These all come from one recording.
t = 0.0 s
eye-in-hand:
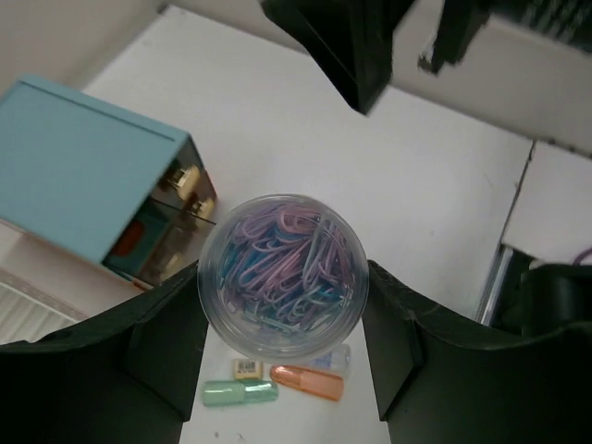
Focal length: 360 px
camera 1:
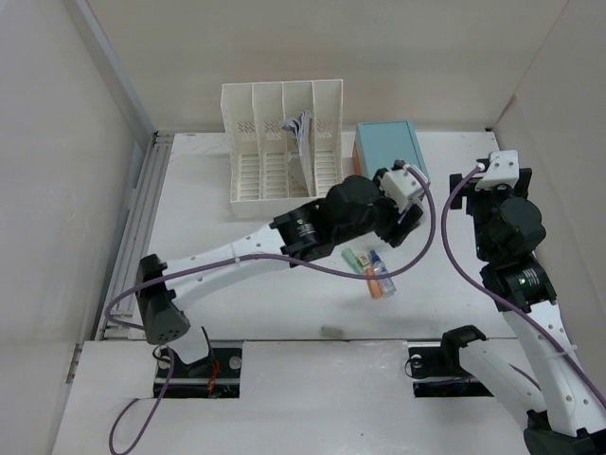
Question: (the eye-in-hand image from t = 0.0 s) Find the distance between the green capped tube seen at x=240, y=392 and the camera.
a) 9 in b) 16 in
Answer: b)

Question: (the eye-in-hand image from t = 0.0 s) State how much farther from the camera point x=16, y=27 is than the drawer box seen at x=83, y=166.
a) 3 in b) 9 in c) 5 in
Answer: c)

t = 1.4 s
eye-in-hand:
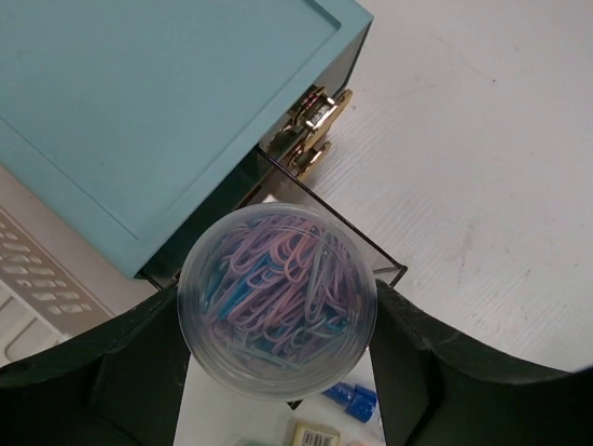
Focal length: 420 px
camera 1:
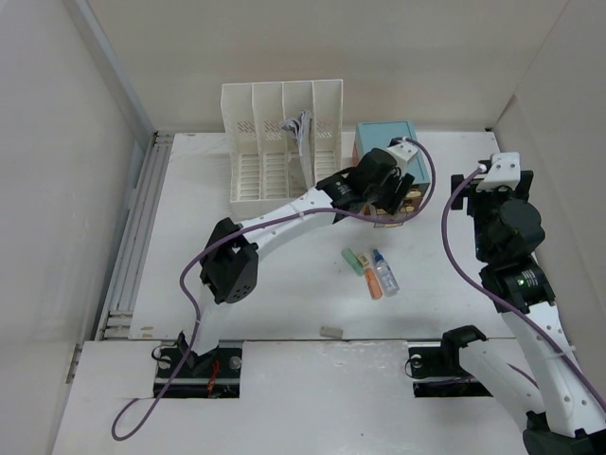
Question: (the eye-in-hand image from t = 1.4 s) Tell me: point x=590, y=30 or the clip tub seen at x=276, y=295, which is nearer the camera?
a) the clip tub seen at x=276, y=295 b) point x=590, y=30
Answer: a)

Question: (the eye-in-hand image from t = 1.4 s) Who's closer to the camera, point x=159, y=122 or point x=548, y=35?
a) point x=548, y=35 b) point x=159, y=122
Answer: b)

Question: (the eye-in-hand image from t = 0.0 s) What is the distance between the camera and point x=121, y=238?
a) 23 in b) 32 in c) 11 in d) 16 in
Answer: d)

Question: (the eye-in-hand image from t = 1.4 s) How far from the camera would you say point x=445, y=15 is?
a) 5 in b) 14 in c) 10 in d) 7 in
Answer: b)

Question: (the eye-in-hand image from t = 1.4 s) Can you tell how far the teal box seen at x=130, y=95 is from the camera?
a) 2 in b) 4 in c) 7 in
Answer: c)

